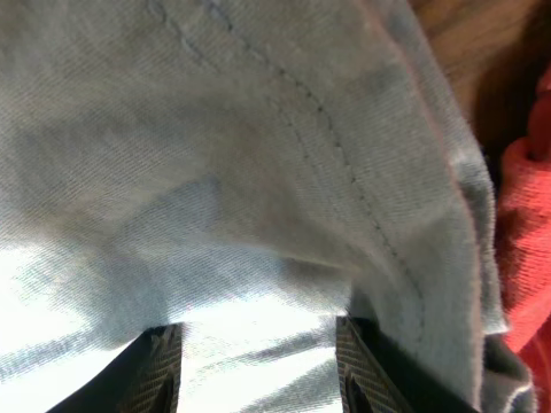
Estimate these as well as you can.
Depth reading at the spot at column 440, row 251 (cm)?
6.8 centimeters

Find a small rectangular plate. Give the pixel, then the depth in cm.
small rectangular plate not visible

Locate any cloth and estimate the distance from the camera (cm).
column 123, row 138, 6.5 centimeters

